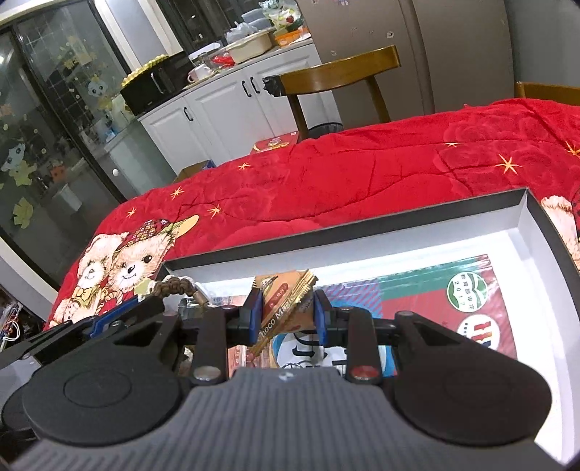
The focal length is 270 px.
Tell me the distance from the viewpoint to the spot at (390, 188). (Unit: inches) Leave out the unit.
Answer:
10.0
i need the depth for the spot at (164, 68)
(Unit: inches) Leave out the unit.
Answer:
55.9
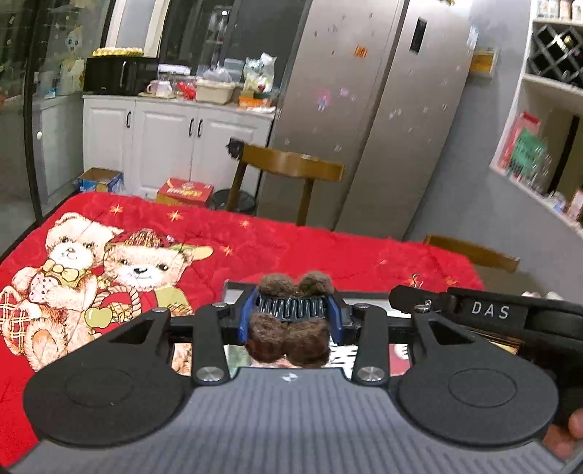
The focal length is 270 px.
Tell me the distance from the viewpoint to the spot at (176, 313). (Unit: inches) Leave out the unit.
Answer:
12.3
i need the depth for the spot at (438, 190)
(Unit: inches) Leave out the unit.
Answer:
56.6
